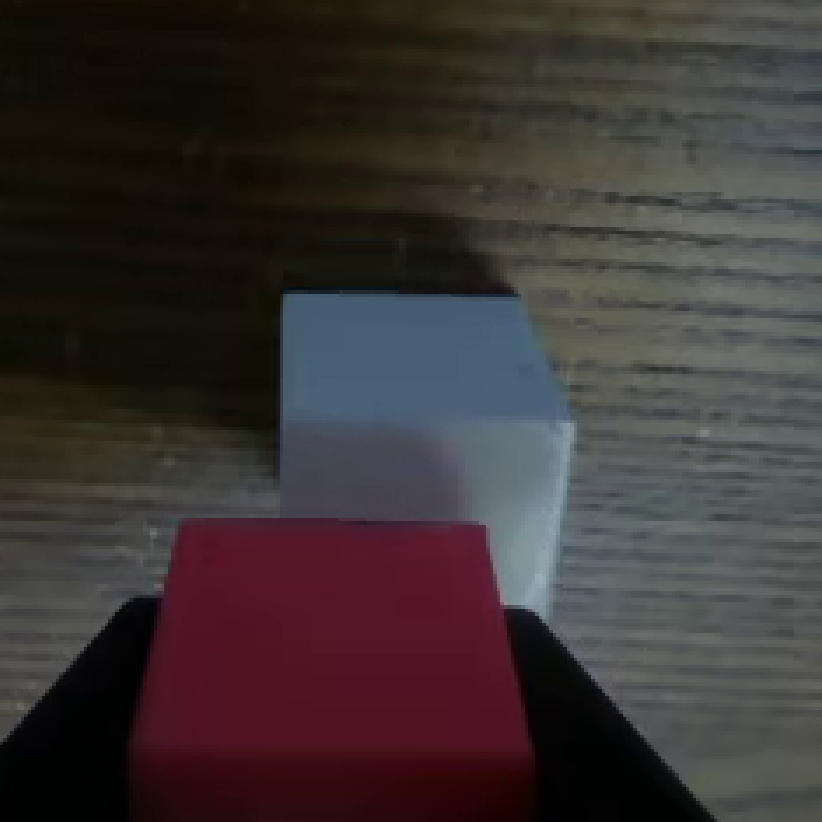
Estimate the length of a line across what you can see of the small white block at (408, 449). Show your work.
Real span ≈ 2.5 cm
Endpoints: (281, 444), (568, 456)
Span in pixels = √((568 - 281)² + (456 - 444)²) = 287 px
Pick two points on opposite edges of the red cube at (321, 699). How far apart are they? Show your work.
Real span ≈ 2.5 cm
Endpoints: (141, 699), (519, 699)
Span in pixels = 519 - 141 = 378 px
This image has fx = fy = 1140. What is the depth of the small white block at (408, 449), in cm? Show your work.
Distance = focal length × real span / span in pixels = 1140 × 2.5 / 287 = 9.9 cm
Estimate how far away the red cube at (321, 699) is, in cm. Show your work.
Distance = focal length × real span / span in pixels = 1140 × 2.5 / 378 = 7.5 cm
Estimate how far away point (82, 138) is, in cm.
11.6
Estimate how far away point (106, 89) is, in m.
0.114
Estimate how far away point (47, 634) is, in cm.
14.0
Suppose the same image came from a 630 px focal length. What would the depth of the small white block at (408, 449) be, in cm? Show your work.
Distance = focal length × real span / span in pixels = 630 × 2.5 / 287 = 5.5 cm
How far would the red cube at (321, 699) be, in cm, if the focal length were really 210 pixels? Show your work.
Distance = focal length × real span / span in pixels = 210 × 2.5 / 378 = 1.4 cm
